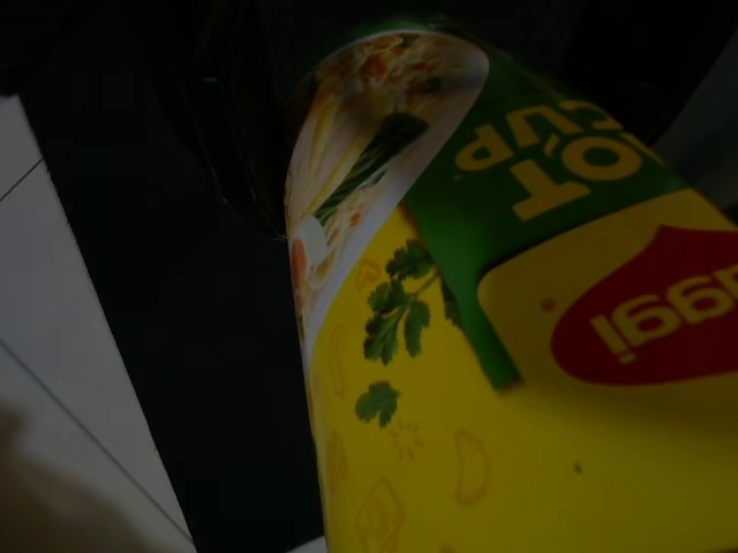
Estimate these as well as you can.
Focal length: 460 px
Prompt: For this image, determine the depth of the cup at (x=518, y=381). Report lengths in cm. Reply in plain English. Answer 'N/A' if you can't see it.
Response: Its depth is about 5.2 centimeters.

